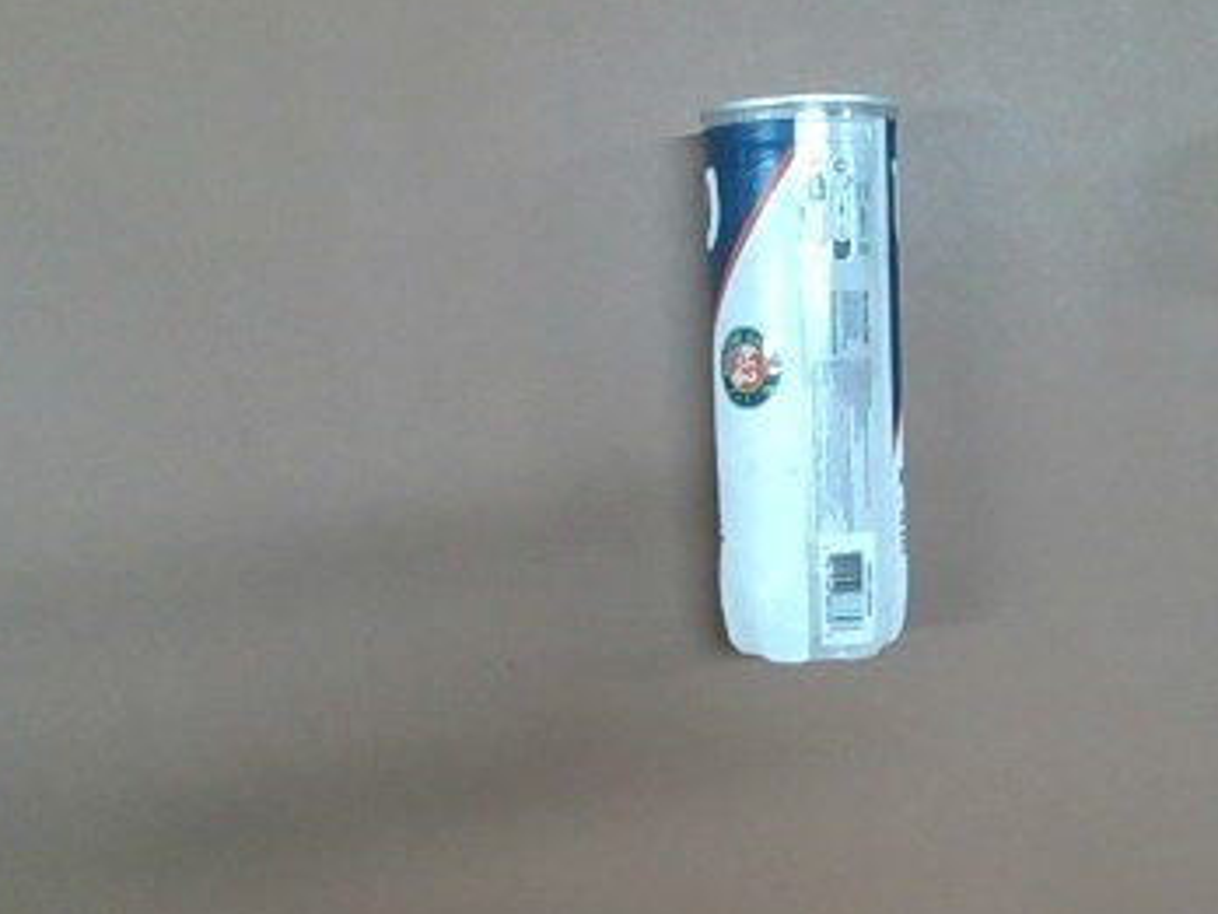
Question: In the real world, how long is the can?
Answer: 20.5 centimeters

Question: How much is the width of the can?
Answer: 7.1 centimeters

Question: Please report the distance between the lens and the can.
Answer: 47.8 centimeters

